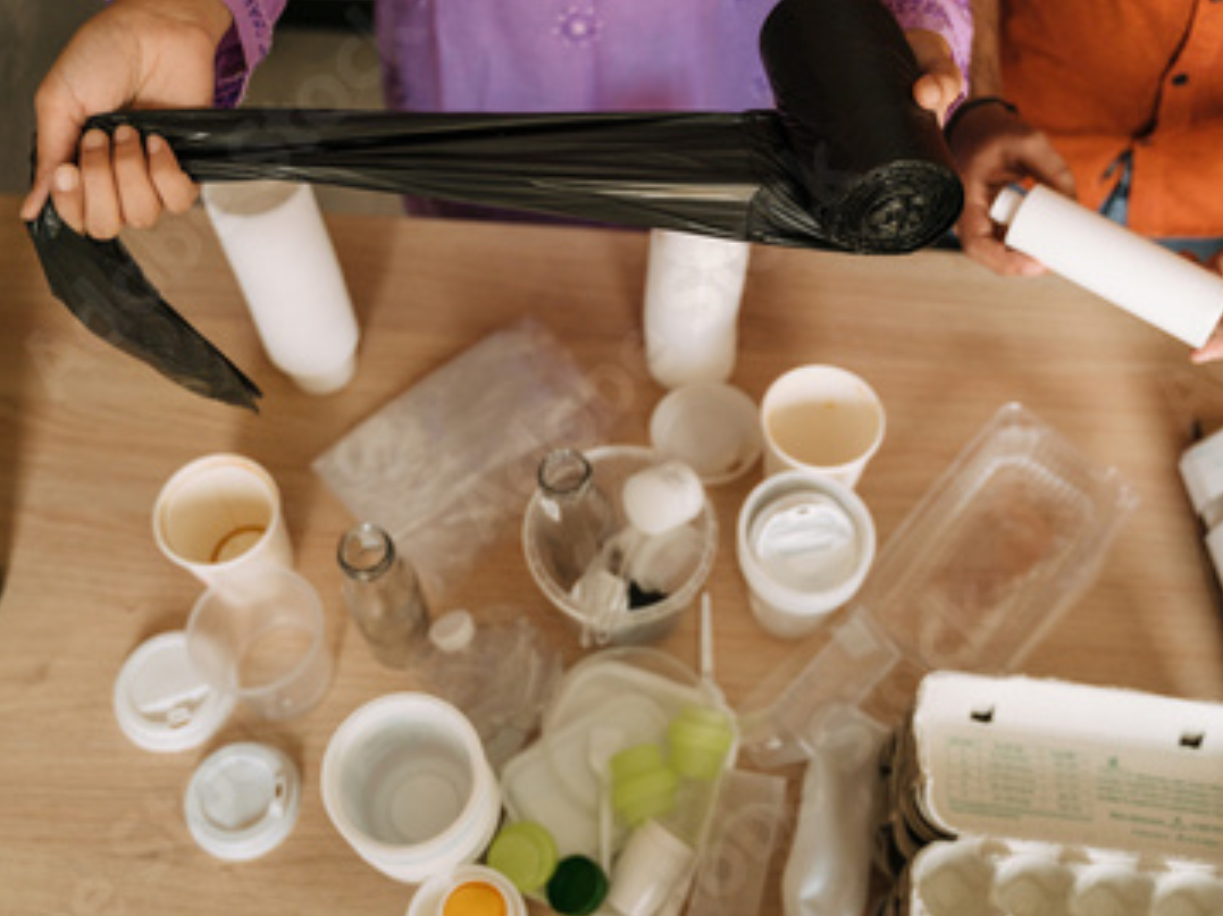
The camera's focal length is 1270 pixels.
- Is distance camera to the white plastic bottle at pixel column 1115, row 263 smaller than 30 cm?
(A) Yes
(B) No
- (B) No
